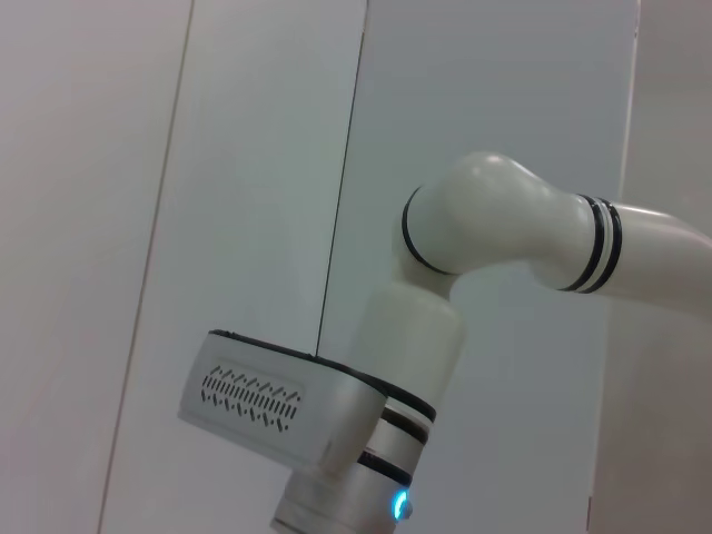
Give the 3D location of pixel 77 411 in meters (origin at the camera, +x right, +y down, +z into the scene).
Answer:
(-0.224, 0.117, 0.565)

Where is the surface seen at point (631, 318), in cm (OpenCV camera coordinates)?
(65.3, 11.3, 157.9)

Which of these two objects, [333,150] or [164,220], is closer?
[164,220]

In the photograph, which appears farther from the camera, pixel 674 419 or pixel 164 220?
pixel 674 419

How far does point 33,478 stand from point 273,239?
1.298ft

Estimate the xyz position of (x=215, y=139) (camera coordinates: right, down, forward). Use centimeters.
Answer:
(-14.0, -13.7, 71.5)

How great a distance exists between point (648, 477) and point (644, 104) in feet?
3.352

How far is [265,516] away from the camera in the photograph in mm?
871

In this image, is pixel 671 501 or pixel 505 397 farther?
pixel 671 501

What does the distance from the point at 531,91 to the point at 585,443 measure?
47.2 centimetres

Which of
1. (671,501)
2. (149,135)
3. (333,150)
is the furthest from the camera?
(671,501)

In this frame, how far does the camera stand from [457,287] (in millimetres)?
922

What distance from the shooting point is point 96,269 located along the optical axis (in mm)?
572

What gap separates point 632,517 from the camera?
4.998ft

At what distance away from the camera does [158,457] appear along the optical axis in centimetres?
66.5

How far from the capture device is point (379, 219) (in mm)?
976

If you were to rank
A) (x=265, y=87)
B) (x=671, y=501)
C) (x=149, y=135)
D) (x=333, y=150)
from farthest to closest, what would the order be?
1. (x=671, y=501)
2. (x=333, y=150)
3. (x=265, y=87)
4. (x=149, y=135)

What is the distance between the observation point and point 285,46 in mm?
834

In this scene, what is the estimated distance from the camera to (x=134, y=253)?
0.613 meters

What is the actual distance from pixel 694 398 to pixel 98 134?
4.670ft

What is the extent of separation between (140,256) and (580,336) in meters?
0.552

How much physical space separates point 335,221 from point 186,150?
13.98 inches

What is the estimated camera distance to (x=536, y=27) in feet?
3.117
